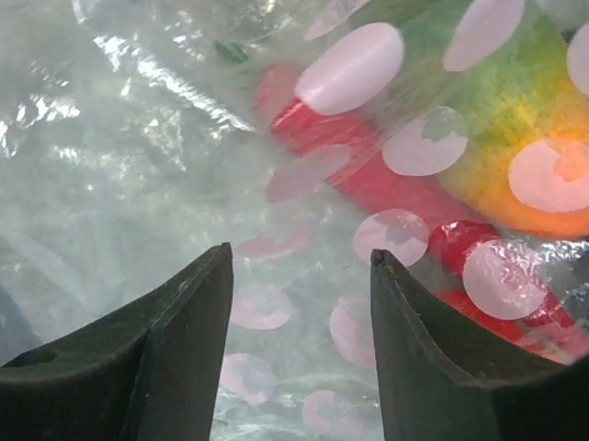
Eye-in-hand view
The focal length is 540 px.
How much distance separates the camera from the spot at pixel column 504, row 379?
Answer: 67 mm
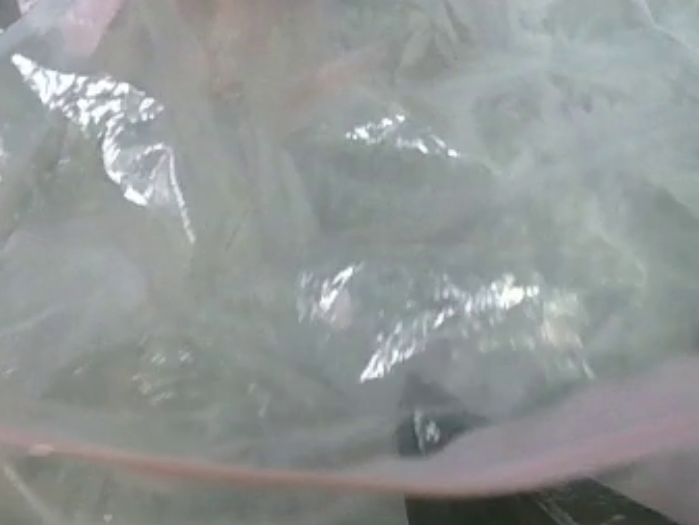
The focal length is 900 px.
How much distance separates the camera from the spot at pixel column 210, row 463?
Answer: 192 mm
